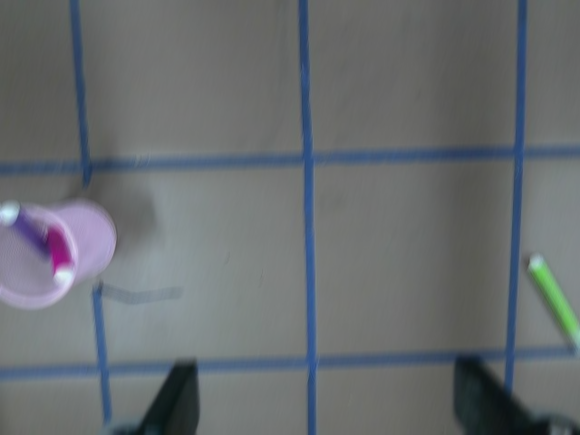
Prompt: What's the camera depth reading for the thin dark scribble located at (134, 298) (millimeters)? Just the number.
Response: 485

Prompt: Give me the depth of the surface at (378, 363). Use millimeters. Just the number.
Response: 502

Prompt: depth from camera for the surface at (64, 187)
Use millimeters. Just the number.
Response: 469

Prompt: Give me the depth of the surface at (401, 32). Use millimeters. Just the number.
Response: 455

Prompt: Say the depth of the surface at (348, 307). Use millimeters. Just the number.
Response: 493

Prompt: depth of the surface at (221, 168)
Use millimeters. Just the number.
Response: 470

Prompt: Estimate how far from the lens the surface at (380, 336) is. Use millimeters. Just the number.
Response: 498

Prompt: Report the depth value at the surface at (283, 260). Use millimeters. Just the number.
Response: 484

